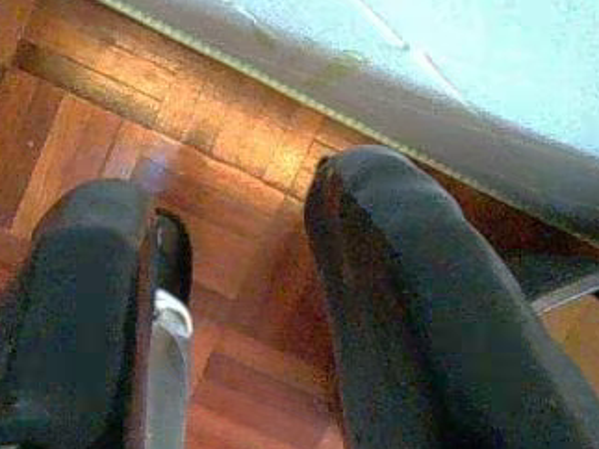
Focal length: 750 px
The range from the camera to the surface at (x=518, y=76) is 12 in.
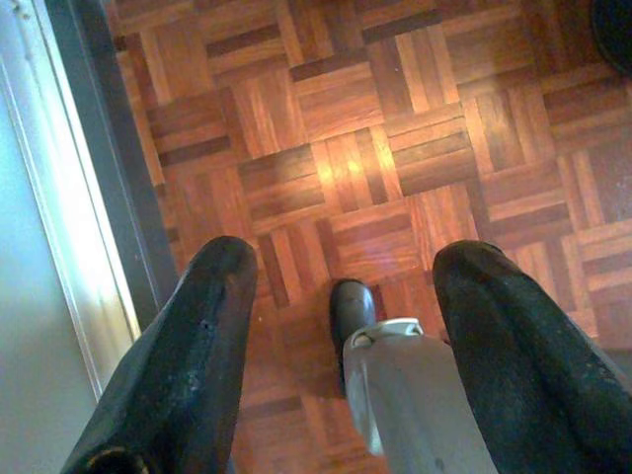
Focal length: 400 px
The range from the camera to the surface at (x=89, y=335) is 21 in.
